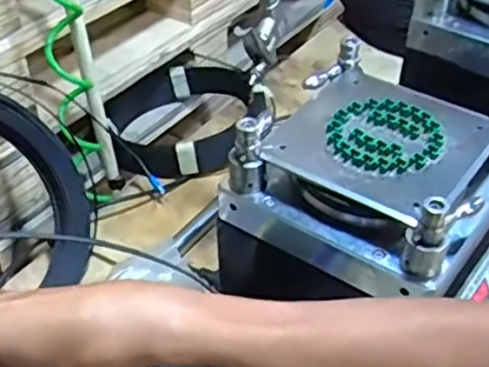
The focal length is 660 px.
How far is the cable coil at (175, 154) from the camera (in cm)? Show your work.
Edge pixels: (105, 108), (264, 108)
True size ~ 24.9 cm
Apparent size = 264 - 105 = 159 px
Distance = focal length * true size / apparent size = 660 * 24.9 / 159 = 103.4 cm
